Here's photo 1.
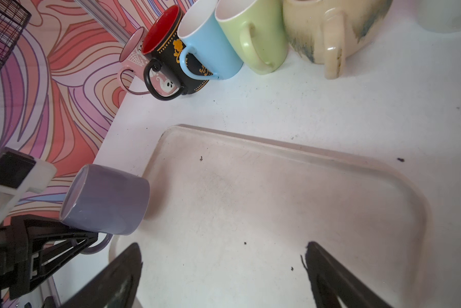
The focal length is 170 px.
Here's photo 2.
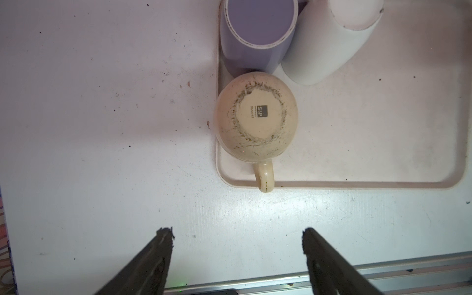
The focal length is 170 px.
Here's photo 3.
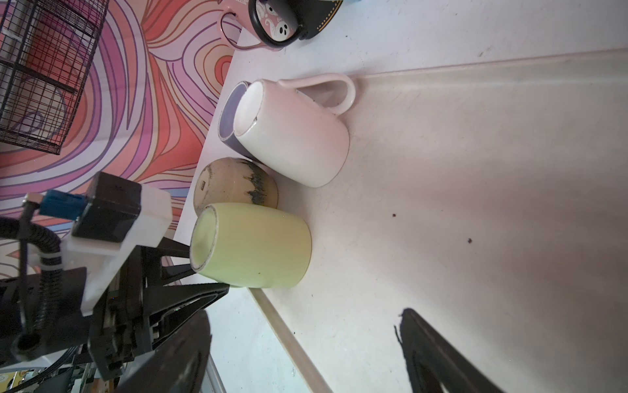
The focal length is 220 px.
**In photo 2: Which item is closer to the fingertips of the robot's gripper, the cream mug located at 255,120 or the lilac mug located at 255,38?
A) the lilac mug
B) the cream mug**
B

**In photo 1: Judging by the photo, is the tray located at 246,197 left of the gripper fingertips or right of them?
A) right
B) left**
A

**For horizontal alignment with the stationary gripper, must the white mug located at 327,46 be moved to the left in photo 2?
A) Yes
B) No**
A

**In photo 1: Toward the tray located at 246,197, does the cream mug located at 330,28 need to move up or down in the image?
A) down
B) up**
A

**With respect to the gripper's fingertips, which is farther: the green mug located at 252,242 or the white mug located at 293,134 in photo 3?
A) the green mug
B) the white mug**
B

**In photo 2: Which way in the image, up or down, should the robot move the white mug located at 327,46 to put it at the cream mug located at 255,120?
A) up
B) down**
B

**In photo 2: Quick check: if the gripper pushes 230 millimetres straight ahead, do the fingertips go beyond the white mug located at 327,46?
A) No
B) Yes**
B

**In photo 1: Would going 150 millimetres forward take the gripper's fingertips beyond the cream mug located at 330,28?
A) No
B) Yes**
B

